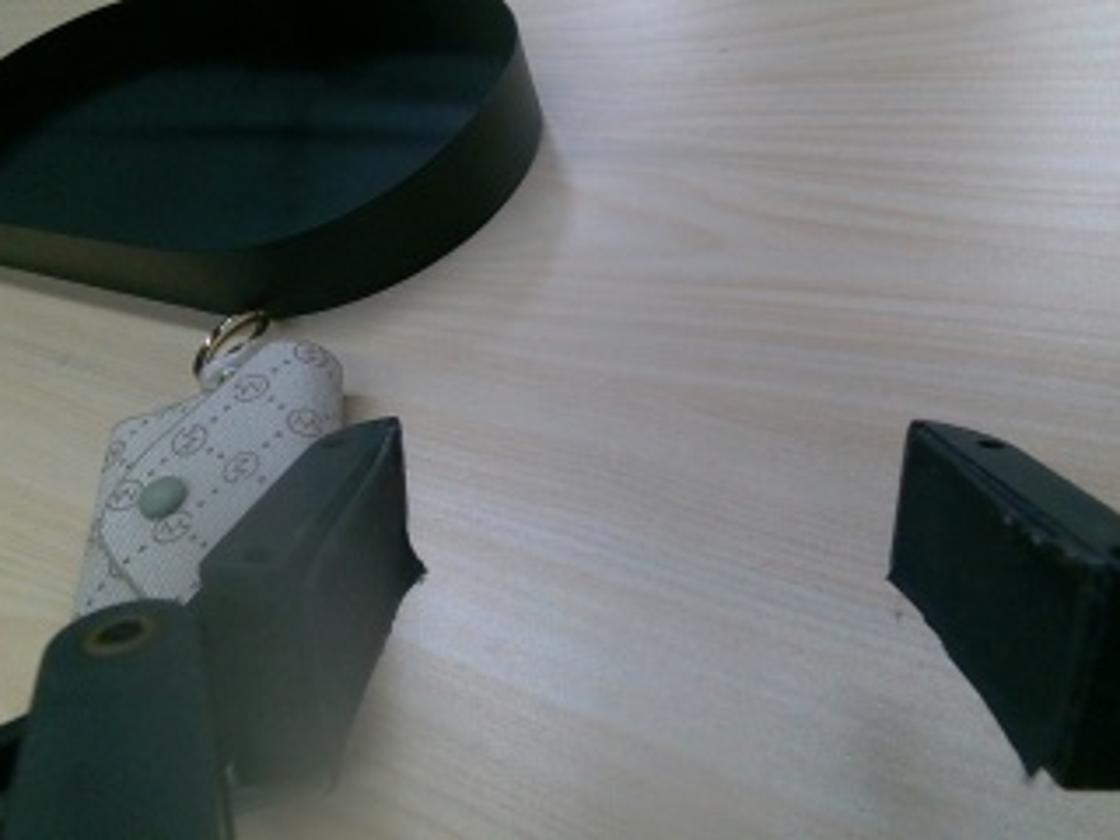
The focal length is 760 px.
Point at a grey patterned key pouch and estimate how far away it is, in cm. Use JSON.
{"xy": [201, 453], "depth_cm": 17.5}
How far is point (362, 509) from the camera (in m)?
0.085
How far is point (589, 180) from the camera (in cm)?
24.6
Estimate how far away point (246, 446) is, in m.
0.175
